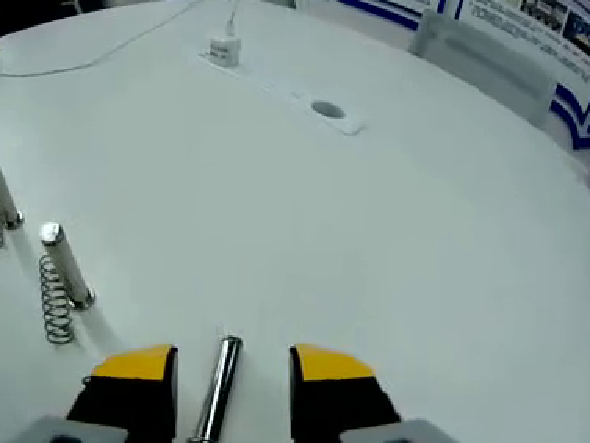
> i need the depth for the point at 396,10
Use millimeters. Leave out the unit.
1624
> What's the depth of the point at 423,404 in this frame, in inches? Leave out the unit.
6.2
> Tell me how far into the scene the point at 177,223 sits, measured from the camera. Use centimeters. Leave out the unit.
20.6
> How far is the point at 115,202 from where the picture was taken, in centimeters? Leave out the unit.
20.4
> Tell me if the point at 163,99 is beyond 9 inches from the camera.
Yes.
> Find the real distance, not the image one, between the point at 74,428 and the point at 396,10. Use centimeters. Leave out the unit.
214.6
